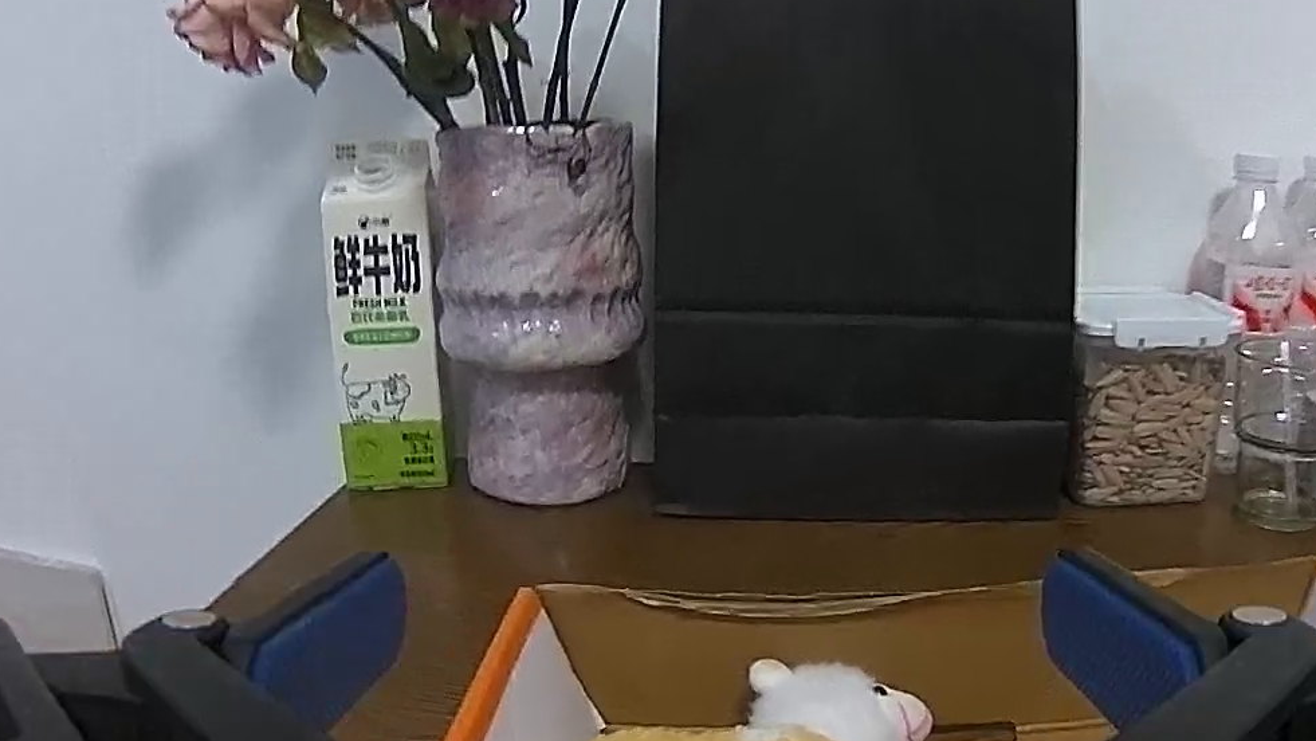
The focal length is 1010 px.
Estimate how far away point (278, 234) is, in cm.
73.5
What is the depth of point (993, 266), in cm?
57.9
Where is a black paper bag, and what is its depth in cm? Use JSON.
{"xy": [864, 215], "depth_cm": 58.6}
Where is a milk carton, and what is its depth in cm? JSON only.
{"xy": [380, 179], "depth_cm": 62.9}
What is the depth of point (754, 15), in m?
0.58
